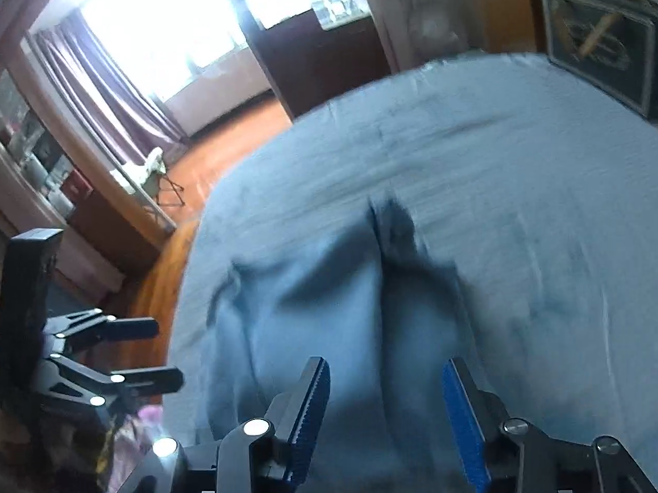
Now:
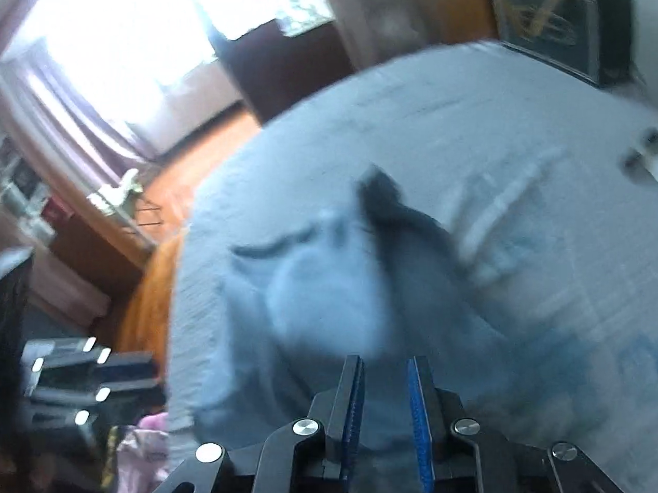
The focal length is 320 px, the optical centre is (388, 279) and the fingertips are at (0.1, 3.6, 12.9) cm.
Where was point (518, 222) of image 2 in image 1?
[551, 281]
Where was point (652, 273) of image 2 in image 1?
out of view
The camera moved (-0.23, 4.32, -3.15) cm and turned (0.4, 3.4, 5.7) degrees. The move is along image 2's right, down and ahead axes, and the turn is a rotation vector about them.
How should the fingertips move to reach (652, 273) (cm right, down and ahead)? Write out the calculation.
In image 1: out of view, so can't triangulate
Estimated depth ≈ 20.6 cm
Right of the camera ≈ 22.8 cm
Down from the camera ≈ -0.5 cm
From the fingertips = (right, down, depth) - fingertips = (22.8, -0.5, 20.6) - (0.1, 3.6, 12.9) = (22.7, -4.1, 7.7) cm
If I closed now, would that point be between the fingertips? no
